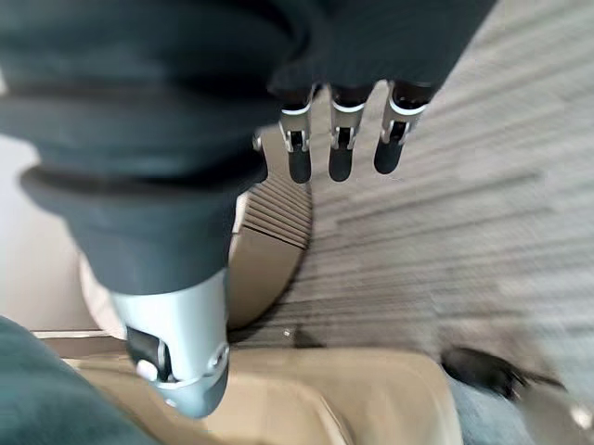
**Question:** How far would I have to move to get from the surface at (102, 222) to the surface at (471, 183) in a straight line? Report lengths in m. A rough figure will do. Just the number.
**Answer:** 0.69

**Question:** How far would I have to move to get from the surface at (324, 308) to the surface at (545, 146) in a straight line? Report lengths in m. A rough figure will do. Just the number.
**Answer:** 0.54

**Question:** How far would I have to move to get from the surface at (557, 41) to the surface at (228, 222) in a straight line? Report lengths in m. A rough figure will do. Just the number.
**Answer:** 0.85

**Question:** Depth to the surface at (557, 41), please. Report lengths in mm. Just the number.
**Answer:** 572

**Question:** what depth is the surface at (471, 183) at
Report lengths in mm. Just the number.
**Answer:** 594

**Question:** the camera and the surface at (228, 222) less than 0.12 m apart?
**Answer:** Yes.

